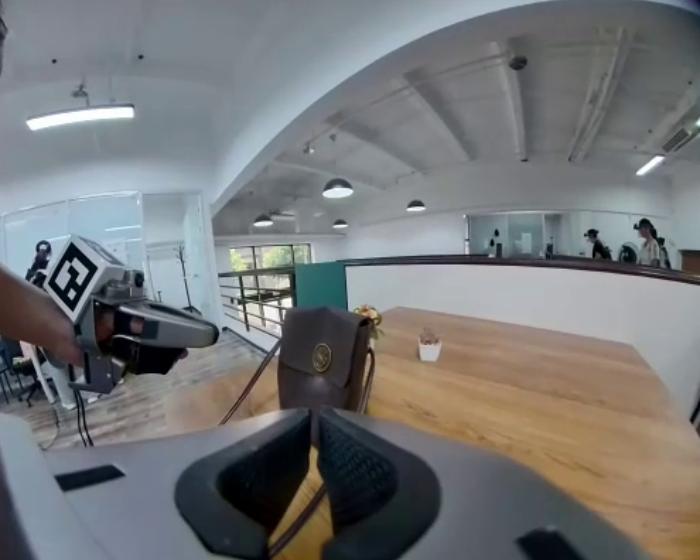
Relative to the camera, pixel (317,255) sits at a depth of 639 cm.
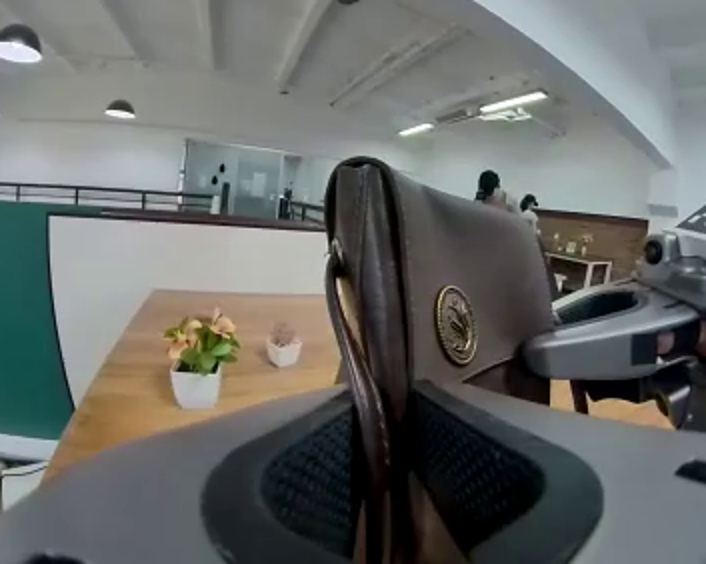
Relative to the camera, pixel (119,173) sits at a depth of 490 cm.
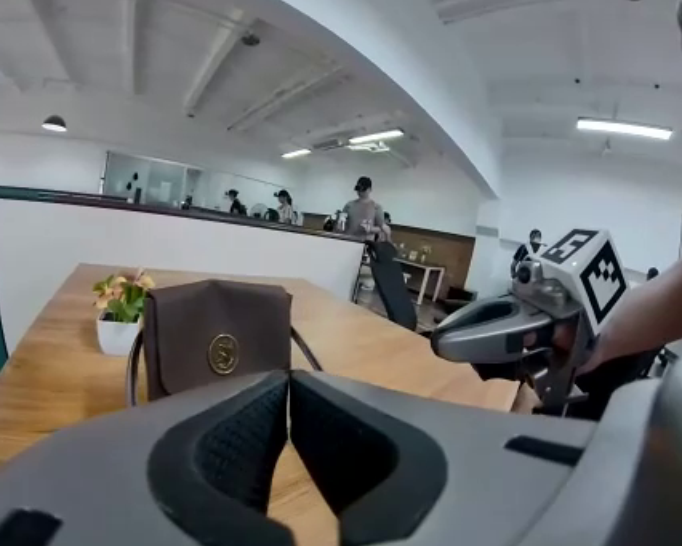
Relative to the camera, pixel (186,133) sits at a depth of 434 cm.
